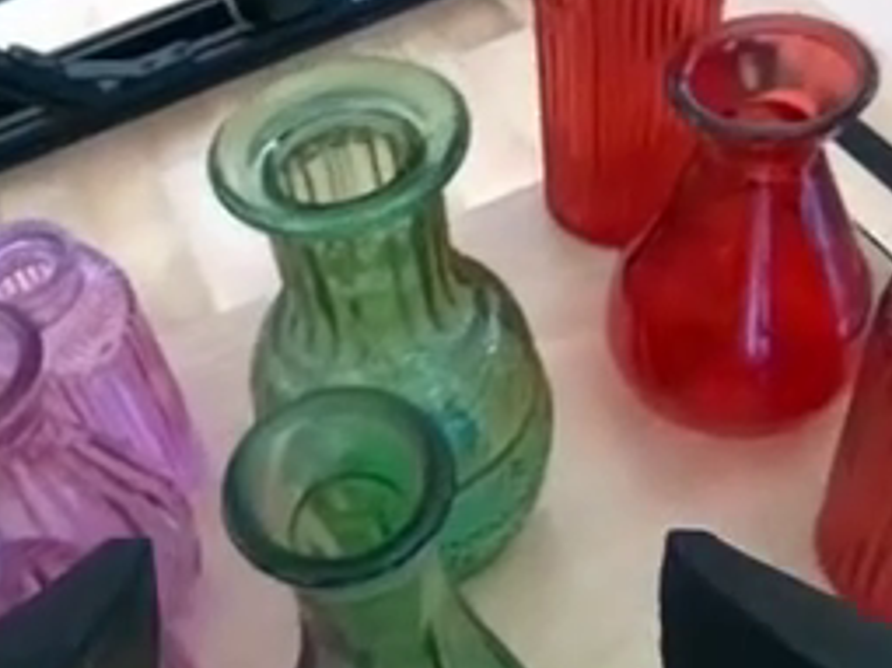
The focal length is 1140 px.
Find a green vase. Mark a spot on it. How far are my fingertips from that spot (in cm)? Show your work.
Where the fingertips would meet: pixel (401, 599), depth ≈ 10.9 cm
Green vase: pixel (383, 309), depth ≈ 23.2 cm
Forward = object depth - fingertip depth = 23.2 - 10.9 = 12.3 cm
Right of the fingertips ≈ 0.8 cm
Down from the fingertips ≈ -3.8 cm
Total distance = √(forward² + right² + down²) = √(12.3² + 0.8² + (-3.8)²) = 12.9 cm
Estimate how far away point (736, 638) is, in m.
0.089
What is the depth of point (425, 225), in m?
0.219
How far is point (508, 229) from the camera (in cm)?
38.0
